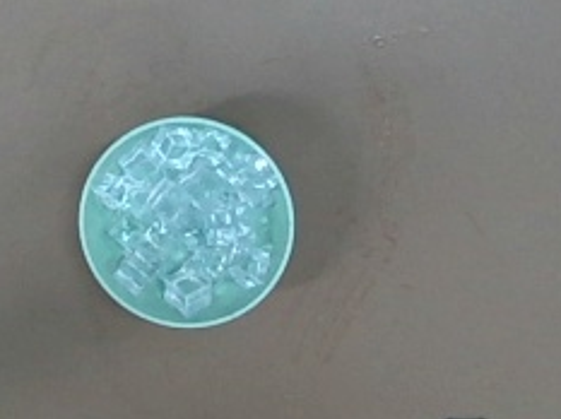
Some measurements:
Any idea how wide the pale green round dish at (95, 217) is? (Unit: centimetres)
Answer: Around 13.3 centimetres.
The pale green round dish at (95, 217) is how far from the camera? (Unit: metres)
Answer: Around 0.587 metres.
